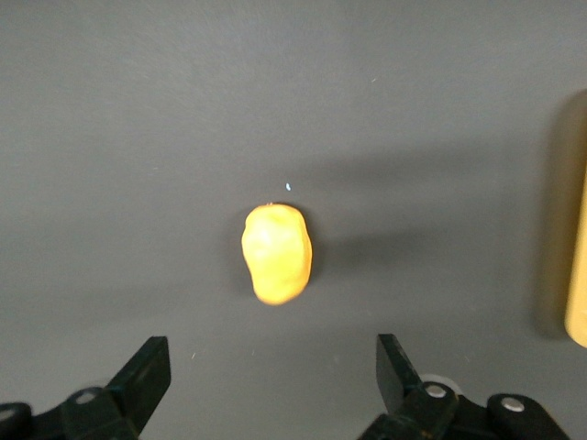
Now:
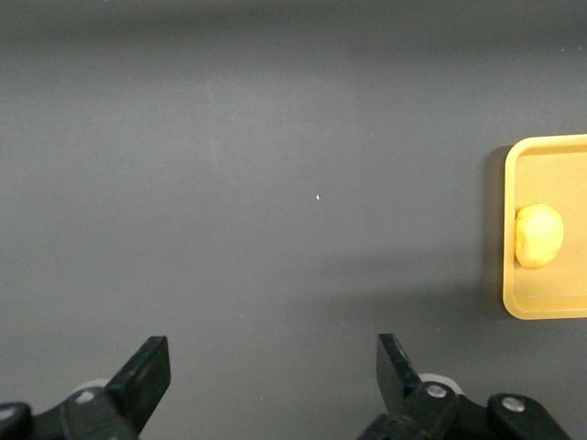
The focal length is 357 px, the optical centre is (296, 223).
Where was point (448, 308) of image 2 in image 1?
[482, 331]
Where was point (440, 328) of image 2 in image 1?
[469, 357]
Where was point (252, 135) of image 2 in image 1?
[172, 90]
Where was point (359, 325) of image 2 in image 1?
[357, 360]
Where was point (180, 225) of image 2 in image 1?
[80, 239]
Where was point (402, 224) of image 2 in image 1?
[419, 220]
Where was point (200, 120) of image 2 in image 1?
[80, 68]
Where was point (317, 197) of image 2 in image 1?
[287, 187]
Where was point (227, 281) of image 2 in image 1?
[164, 314]
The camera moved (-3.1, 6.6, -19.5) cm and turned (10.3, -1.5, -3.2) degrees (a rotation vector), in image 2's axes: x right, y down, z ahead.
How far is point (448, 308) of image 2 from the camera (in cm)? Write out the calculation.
Same point in image 1: (482, 331)
Lens distortion: small
Without the rotation = (482, 331) rotated by (-10.3, 1.5, 3.2) degrees = (501, 420)
Disparity in y = 420 - 308 = 112 px
Pixels from centre = 420 - 223 = 197 px
Depth = (focal length · move down - pixels from centre · move ahead) / disparity = (357 · 6.6 - 197 · (-19.5)) / 112 = (2356.2 - (-3841.5)) / 112 = 6197.7 / 112 = 55.3 cm
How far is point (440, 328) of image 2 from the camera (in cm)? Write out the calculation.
Same point in image 1: (469, 357)
Lens distortion: small
Without the rotation = (469, 357) rotated by (-10.3, 1.5, 3.2) degrees = (487, 450)
Disparity in y = 450 - 328 = 122 px
Pixels from centre = 450 - 223 = 227 px
Depth = (focal length · move down - pixels from centre · move ahead) / disparity = (357 · 6.6 - 227 · (-19.5)) / 122 = (2356.2 - (-4426.5)) / 122 = 6782.7 / 122 = 55.6 cm
